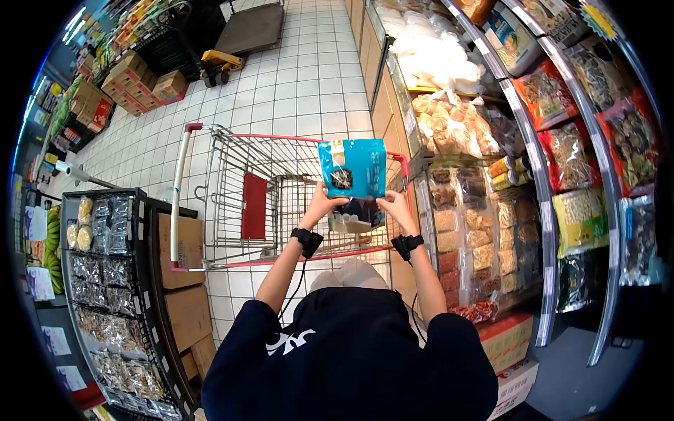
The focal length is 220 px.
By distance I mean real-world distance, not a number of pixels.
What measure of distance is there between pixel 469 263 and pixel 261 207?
90.2 cm

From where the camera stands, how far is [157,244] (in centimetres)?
95.0

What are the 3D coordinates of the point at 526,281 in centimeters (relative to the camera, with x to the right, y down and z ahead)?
(88.9, 35.7, 70.5)

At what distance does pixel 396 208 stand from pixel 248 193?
22.74 inches

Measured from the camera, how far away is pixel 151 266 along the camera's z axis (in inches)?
34.84

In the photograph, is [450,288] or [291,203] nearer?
[450,288]

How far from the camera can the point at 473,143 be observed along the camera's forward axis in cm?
72.0

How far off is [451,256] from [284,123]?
160.8 centimetres

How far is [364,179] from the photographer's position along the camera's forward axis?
58.5 centimetres

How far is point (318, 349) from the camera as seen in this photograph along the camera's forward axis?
0.270m

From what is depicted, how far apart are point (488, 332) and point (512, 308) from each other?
0.169 metres

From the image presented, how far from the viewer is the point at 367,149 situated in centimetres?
58.0

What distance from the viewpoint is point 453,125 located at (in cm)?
70.9

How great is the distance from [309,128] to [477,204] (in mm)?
1384

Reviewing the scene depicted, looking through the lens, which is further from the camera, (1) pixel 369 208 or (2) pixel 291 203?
(2) pixel 291 203

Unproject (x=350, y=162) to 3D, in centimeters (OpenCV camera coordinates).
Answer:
(2.3, -12.0, 57.4)

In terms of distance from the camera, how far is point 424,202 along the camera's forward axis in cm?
76.1

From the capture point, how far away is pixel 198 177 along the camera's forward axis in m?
1.621

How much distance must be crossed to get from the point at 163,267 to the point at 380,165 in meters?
1.349

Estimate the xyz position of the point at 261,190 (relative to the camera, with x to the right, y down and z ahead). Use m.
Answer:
(-0.350, -0.073, 0.896)
